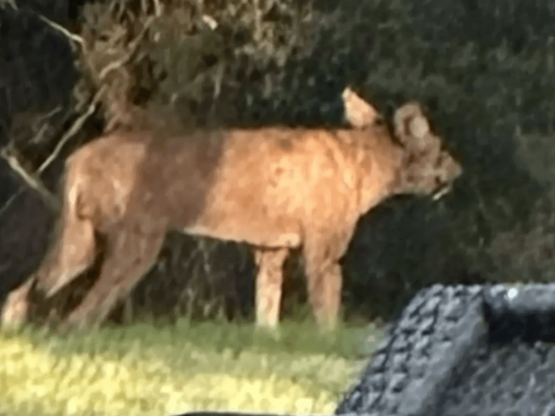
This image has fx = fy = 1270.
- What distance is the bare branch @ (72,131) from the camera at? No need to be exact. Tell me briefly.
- 4.1 m or so.
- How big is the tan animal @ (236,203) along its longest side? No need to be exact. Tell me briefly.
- It comes to about 1.5 m.
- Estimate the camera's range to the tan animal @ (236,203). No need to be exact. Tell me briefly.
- Maybe 4.1 m.
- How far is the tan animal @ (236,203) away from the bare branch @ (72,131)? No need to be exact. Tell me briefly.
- That's roughly 0.6 m.
